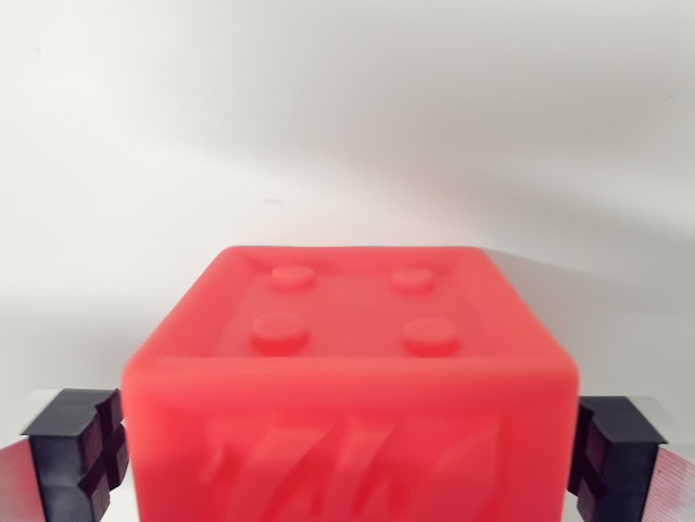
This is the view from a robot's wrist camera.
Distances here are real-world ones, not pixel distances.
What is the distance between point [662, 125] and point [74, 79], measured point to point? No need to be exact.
11 centimeters
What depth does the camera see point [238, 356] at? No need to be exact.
7 centimeters
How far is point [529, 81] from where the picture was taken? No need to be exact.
10 centimeters
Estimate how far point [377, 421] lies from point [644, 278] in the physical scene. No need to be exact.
7 centimeters
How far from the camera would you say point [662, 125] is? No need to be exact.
10 centimeters
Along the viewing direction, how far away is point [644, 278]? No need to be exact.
11 centimeters
